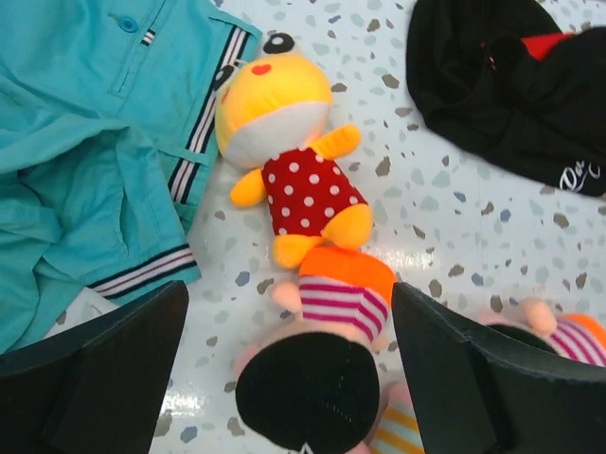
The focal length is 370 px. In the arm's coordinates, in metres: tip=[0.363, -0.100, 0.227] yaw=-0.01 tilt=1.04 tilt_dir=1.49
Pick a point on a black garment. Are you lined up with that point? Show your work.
Black garment: at (526, 113)
Going straight down, the gripper lands at: (269, 296)
Error right in the picture ~ 0.282 m
Error up in the picture ~ 0.203 m
Picture right, in the arm's axes = (cos(yaw), sin(yaw)) = (cos(-0.01), sin(-0.01)) = (1.000, -0.010)
Picture up, in the arm's axes = (-sin(yaw), cos(yaw)) = (0.010, 1.000)
Move = error right * picture right + error up * picture up = 0.282 * (1.000, -0.010) + 0.203 * (0.010, 1.000) = (0.284, 0.200) m
Goal = tip + move = (0.363, -0.100) + (0.284, 0.200) = (0.647, 0.100) m
Distance to move = sqrt(0.284**2 + 0.200**2) = 0.347 m
Lined up (within 0.02 m)? 0.347 >= 0.02, so no
